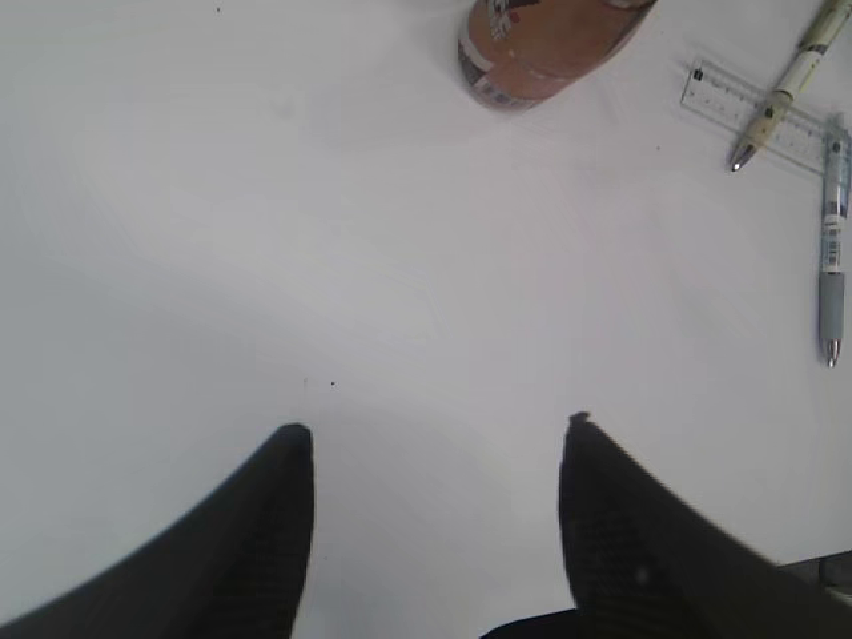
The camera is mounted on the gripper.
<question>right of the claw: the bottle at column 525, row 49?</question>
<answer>yes</answer>
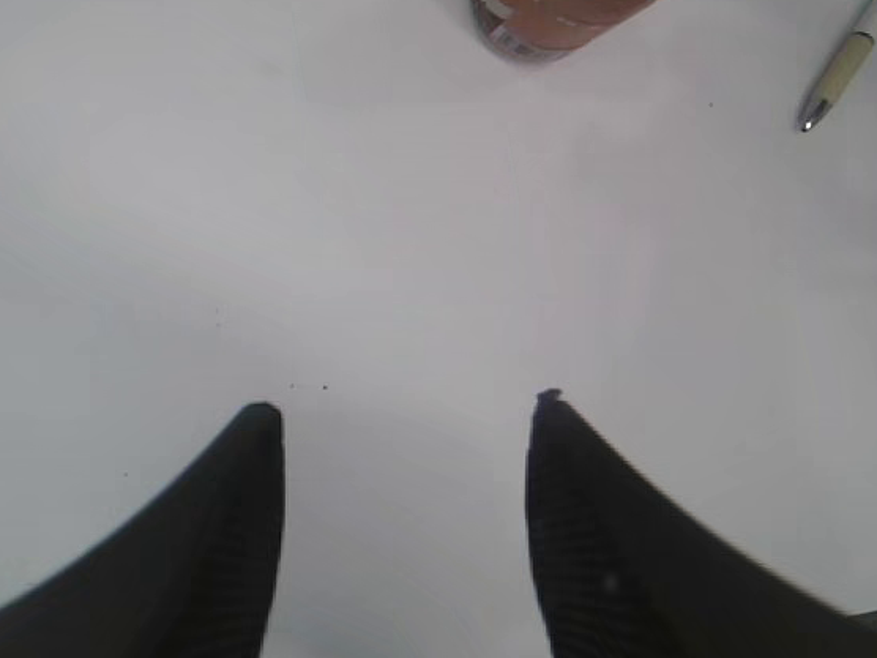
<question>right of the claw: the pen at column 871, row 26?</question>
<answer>yes</answer>
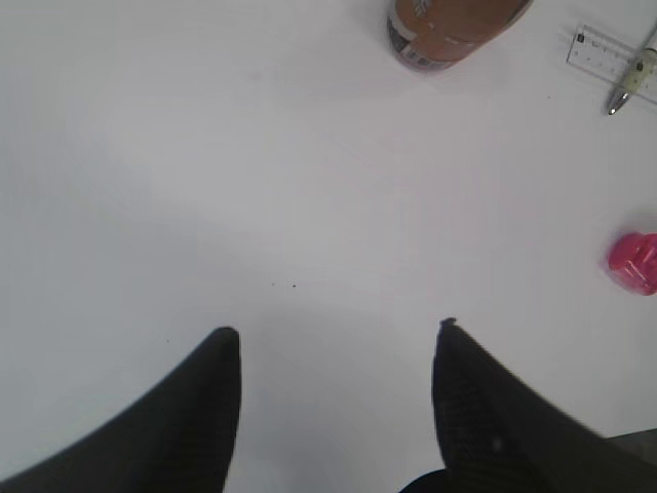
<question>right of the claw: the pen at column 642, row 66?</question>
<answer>yes</answer>
